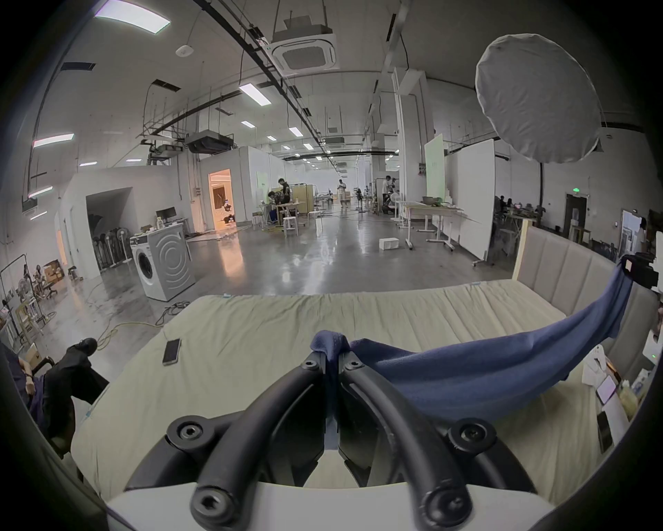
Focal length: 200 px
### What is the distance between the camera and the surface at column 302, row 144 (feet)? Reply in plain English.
I'd say 22.0 feet.

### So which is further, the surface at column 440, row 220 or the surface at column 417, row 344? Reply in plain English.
The surface at column 440, row 220 is more distant.

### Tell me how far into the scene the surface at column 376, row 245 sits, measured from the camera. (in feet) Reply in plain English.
Looks like 11.4 feet.

